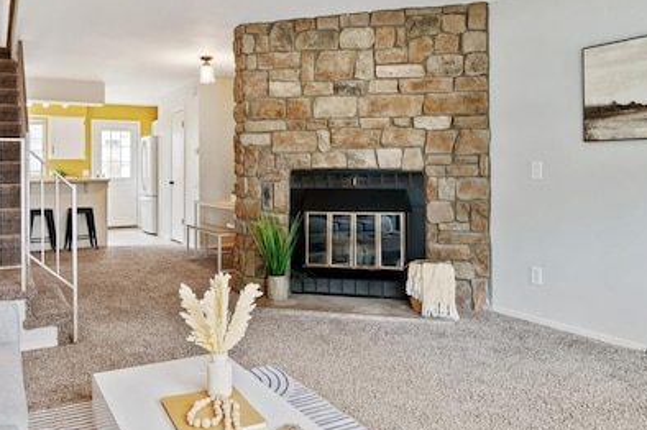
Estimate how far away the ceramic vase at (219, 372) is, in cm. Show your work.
Edge pixels: (219, 353), (219, 397)
True span ≈ 13.2 cm
Span in pixels = 397 − 353 = 44 px
Focal length ≈ 550 px
Depth = focal length × true span / span in pixels = 550 × 13.2 / 44 = 165.0 cm
